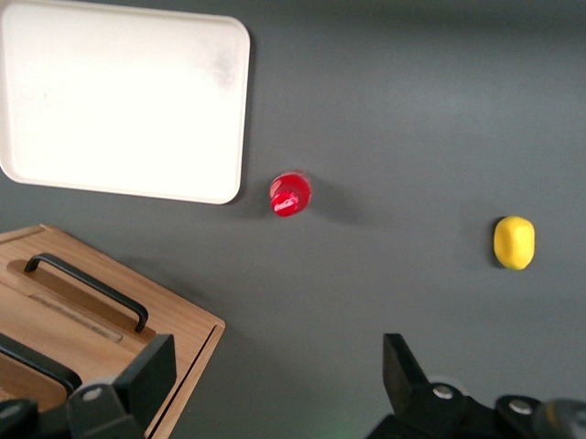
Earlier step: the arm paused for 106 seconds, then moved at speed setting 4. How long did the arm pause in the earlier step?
The arm paused for 106 seconds.

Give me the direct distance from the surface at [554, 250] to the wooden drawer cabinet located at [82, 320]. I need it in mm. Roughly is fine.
690 mm

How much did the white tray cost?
Can't tell from the photo.

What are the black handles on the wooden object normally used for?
They are normally used for pulling something open or closed.

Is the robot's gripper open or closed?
The gripper is open, with its two black jaws spread well apart.

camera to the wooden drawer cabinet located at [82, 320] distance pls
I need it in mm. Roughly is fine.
431 mm

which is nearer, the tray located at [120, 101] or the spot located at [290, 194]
the spot located at [290, 194]

